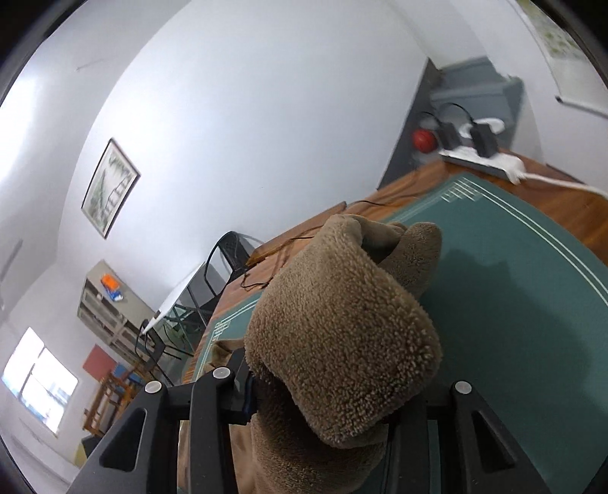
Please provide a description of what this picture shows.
A black gripper holds a bunched piece of brown, fleecy fabric over a green mat on a wooden table, with a power strip, chairs and a framed picture visible in a white-walled room.
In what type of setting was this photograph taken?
An indoor room with white walls
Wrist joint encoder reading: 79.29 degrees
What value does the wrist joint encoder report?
The wrist joint encoder reports 79.29 degrees.
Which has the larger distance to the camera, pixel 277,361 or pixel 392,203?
Farther: pixel 392,203
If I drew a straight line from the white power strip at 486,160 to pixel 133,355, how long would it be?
~430.8 centimetres
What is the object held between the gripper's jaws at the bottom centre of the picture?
It is a piece of brown, fuzzy fabric.
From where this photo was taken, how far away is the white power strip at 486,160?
About 31.5 centimetres.
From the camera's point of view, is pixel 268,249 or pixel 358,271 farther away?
My answer is pixel 268,249.
